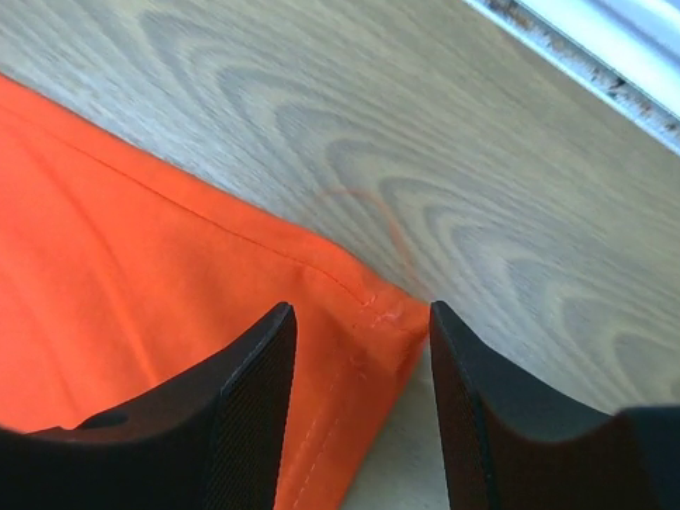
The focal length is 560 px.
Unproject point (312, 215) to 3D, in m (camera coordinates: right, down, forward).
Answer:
(-0.008, -0.012, 0.173)

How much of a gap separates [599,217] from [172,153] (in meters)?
0.14

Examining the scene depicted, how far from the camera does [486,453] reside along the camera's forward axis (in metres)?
0.07

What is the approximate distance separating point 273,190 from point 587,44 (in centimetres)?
11.7

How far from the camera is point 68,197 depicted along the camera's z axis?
0.17 meters

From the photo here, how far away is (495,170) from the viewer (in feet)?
0.56

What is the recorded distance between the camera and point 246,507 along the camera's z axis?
9.1 centimetres

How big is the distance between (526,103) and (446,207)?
42 millimetres

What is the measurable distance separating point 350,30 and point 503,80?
0.166 ft

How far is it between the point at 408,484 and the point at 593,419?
11.3 cm

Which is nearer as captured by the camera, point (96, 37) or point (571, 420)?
point (571, 420)

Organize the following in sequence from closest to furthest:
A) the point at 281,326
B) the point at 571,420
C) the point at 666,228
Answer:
1. the point at 571,420
2. the point at 281,326
3. the point at 666,228

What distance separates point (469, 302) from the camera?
6.73 inches

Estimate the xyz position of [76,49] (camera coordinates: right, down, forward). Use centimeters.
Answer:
(-8.2, -6.4, 17.7)

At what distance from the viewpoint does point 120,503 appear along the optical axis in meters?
0.05

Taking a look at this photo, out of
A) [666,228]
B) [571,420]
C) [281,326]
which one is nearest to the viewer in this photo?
[571,420]

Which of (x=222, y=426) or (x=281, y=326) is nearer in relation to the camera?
(x=222, y=426)

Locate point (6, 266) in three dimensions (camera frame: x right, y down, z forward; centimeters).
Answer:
(-10.1, 0.3, 17.6)

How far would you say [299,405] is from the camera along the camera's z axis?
173 mm

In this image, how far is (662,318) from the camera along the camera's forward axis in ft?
0.55

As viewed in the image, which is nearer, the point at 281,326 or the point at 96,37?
the point at 281,326

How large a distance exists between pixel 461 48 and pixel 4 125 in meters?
0.14

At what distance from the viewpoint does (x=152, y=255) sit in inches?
6.86
